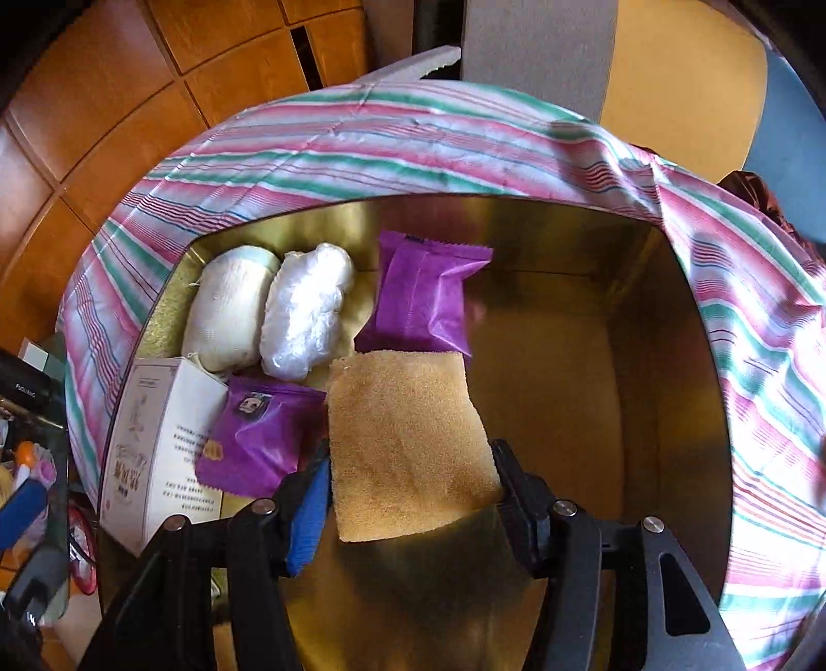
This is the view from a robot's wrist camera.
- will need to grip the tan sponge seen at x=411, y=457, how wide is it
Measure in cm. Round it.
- 5 centimetres
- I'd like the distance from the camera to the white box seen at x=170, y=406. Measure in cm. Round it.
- 11 centimetres
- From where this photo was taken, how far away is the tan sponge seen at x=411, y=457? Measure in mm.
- 100 millimetres
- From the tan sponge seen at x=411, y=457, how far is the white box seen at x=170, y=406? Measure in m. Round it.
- 0.11 metres
